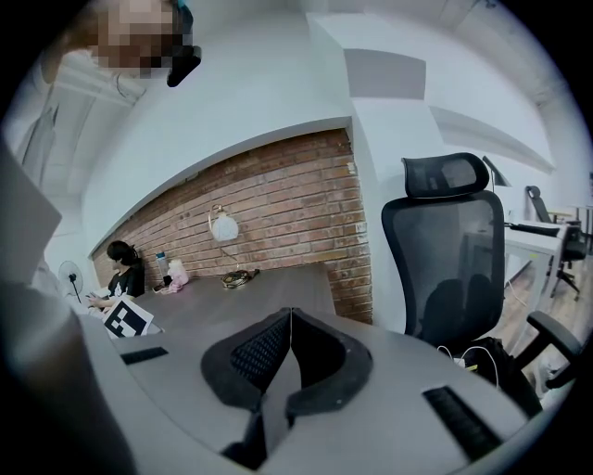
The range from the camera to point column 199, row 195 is 77 centimetres.
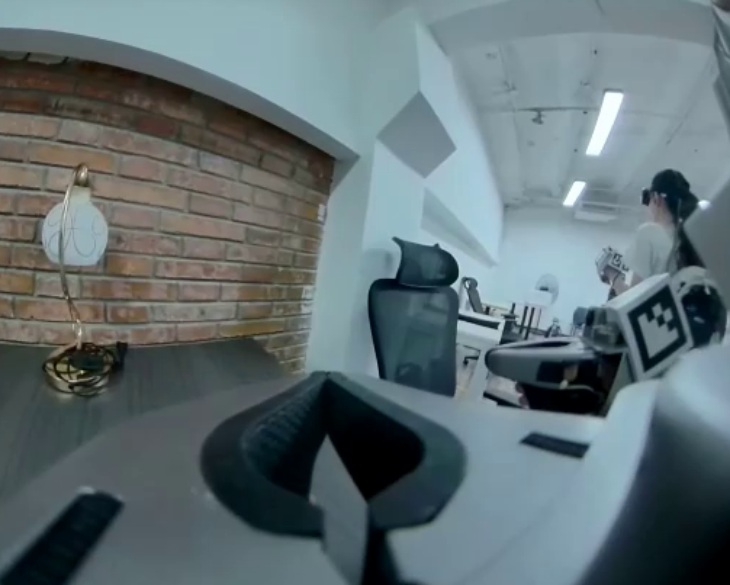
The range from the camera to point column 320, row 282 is 81 centimetres.
